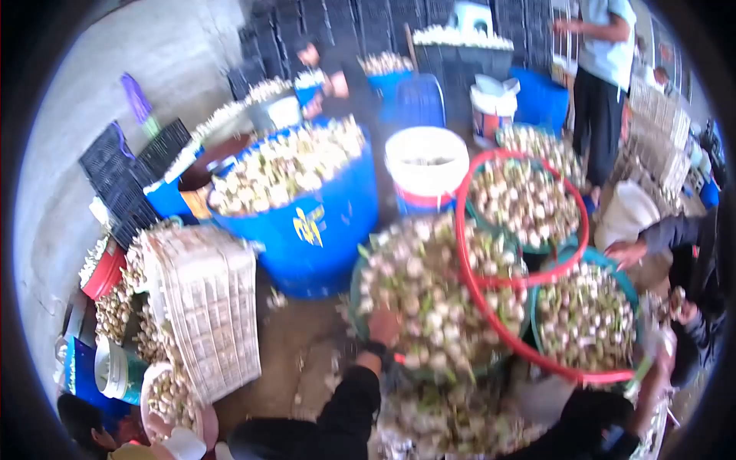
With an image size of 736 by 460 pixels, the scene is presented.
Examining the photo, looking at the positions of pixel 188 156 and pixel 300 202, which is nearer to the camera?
pixel 300 202

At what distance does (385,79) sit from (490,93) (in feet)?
2.470

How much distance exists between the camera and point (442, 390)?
55.6 cm

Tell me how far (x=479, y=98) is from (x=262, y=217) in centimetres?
136.7

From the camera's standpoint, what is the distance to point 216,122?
5.722ft

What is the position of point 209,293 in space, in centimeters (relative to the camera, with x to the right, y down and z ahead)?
(-41.7, 12.6, 48.1)

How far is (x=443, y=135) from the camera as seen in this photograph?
33.52 inches

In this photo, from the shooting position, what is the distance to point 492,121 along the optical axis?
3.816 feet

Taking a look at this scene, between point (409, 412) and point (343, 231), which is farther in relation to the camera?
point (343, 231)

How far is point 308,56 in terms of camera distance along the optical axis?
1.039 metres

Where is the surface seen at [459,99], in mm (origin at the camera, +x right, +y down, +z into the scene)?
(593, -1008, 1351)

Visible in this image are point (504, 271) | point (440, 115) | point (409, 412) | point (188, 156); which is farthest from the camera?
point (440, 115)

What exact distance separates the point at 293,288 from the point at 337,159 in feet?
1.650

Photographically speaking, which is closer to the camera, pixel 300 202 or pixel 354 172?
pixel 300 202

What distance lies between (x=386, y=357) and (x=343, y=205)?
40.9 cm

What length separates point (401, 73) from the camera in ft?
4.383

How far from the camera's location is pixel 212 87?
1799 mm

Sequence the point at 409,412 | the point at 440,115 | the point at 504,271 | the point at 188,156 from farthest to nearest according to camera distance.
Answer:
1. the point at 440,115
2. the point at 188,156
3. the point at 504,271
4. the point at 409,412

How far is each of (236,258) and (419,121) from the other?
1.623m

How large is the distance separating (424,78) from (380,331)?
1675 mm

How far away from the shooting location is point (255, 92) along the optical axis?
5.546 feet

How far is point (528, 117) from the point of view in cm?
111.2

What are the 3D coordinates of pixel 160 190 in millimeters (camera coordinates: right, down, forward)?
(-1385, -348, 1020)
